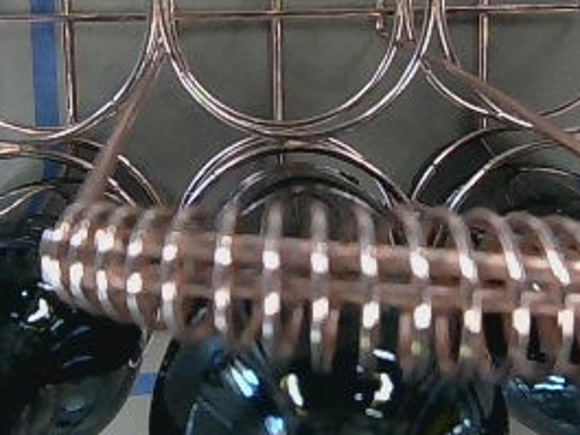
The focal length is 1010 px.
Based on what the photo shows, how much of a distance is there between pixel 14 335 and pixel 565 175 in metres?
0.206

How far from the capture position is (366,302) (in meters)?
0.115

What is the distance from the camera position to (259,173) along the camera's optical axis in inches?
13.38

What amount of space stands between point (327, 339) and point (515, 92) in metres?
0.339

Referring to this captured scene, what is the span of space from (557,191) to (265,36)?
152 mm

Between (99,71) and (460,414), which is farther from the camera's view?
(99,71)

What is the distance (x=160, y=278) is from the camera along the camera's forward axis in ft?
0.381

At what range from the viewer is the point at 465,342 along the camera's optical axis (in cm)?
11.7

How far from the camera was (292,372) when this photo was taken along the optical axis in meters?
0.182

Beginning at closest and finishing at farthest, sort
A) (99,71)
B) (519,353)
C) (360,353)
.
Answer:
(519,353)
(360,353)
(99,71)

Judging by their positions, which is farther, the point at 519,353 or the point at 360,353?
the point at 360,353

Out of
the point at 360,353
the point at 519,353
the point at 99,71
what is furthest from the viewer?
the point at 99,71

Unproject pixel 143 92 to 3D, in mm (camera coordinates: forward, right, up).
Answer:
(353, -51, 44)

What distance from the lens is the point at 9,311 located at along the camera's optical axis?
0.252 m

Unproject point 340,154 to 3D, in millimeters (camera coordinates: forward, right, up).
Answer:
(340, 17, 21)

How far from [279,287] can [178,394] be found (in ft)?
0.304

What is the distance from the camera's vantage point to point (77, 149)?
41.4cm

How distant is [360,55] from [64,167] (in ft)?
0.436

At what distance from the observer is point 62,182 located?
13.95 inches

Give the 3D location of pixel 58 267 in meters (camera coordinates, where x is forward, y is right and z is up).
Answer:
(0.121, -0.028, -0.006)

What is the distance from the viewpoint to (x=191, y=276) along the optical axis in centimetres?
11.6
